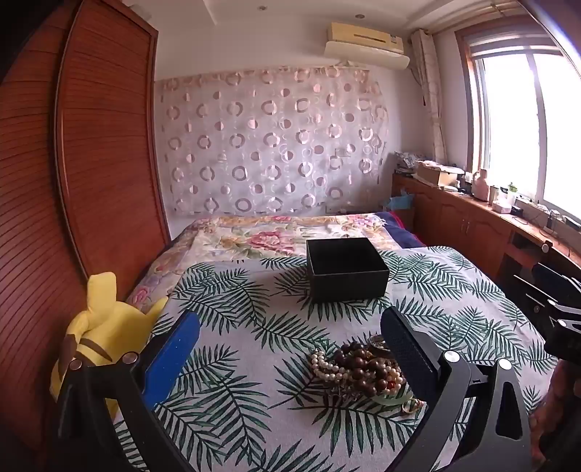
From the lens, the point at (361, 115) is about 73.2 inches away.
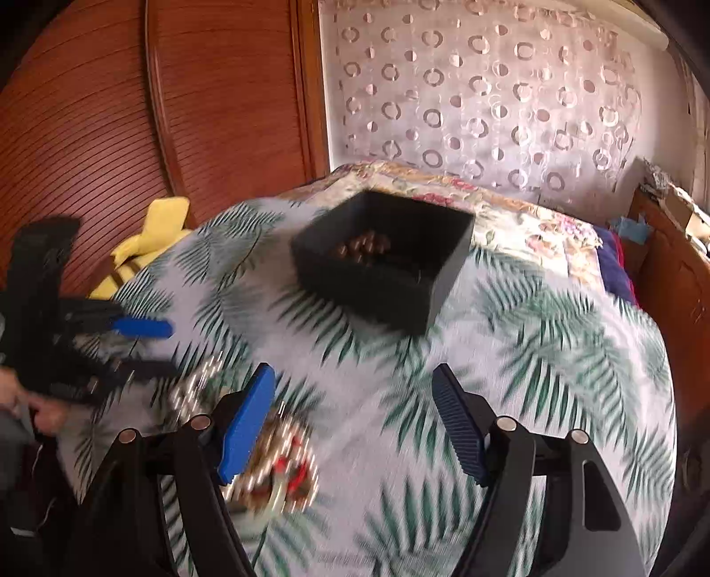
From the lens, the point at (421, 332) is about 7.9 inches away.
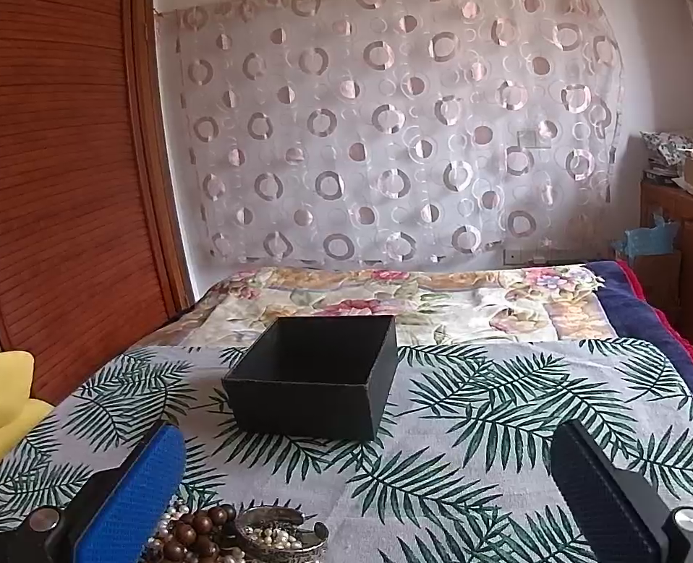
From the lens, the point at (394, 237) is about 88.7 inches away.
